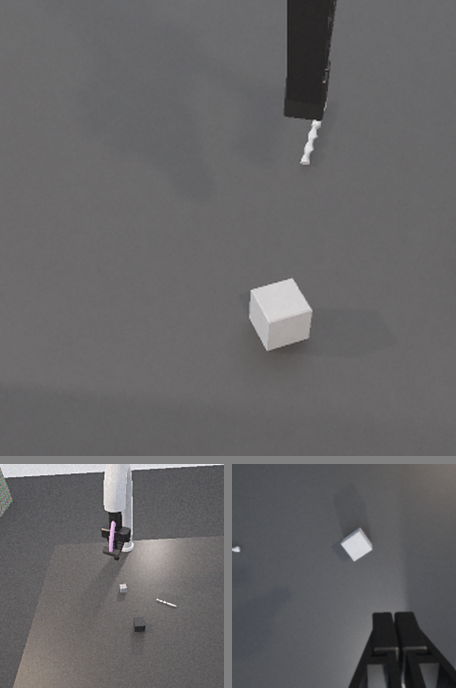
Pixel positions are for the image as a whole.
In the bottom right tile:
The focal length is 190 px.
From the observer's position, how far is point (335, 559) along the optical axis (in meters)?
0.274

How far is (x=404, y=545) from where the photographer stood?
0.253 m

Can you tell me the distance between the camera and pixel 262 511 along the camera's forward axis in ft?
0.850

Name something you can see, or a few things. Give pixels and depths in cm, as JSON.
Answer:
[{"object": "cube", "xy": [356, 544], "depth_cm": 23.2}]

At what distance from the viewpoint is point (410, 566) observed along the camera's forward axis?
26.5 cm

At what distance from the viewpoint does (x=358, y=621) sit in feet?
1.029

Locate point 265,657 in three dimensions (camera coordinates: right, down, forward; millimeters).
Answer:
(-135, 142, 366)

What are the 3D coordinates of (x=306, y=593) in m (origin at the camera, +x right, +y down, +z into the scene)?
(-0.055, 0.025, 0.303)

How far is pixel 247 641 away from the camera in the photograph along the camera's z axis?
13.97 inches

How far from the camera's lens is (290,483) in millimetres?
240

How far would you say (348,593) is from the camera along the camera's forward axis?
29.4cm
